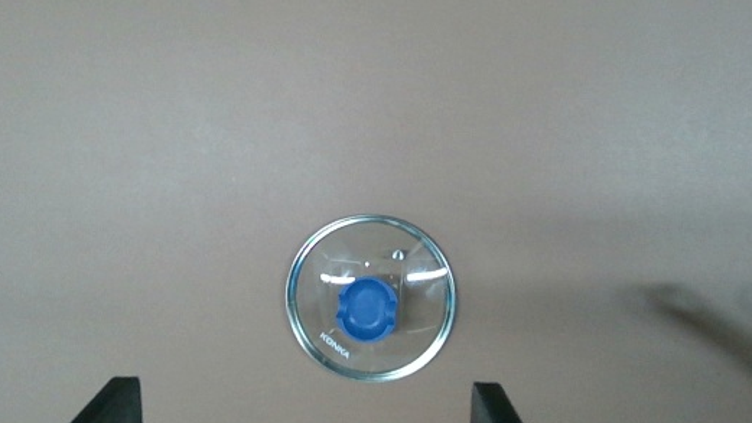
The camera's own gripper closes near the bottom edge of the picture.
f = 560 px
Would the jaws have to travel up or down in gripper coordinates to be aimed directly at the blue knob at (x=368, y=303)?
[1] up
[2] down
[2]
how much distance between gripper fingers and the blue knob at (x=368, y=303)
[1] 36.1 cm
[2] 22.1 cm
[1]
